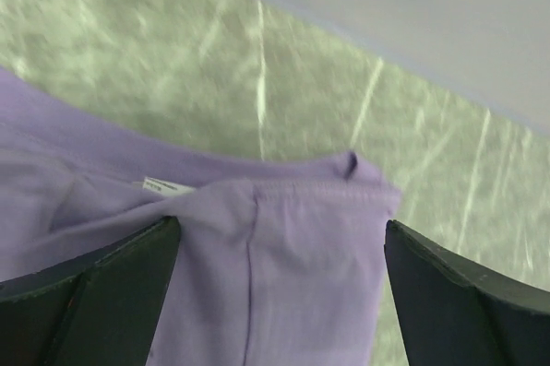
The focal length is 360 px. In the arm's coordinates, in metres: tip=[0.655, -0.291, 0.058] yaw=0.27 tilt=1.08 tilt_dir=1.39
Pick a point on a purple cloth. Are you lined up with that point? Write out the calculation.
Purple cloth: at (269, 311)
Spot straight below the gripper: (250, 223)
Gap right in the image ≈ 0.014 m
Gap up in the image ≈ -0.044 m
Image right, in the arm's axes = (cos(yaw), sin(yaw)) = (cos(0.27), sin(0.27)) = (0.964, 0.267)
Image up, in the arm's axes = (-sin(yaw), cos(yaw)) = (-0.267, 0.964)
Move = gap right · image right + gap up · image up = 0.014 · (0.964, 0.267) + (-0.044) · (-0.267, 0.964) = (0.025, -0.039) m
New position = tip + move = (0.655, -0.291) + (0.025, -0.039) = (0.680, -0.330) m
Length of the move = √(0.025² + (-0.039)²) = 0.046 m
Lined up (within 0.02 m)? 0.046 ≥ 0.02, so no
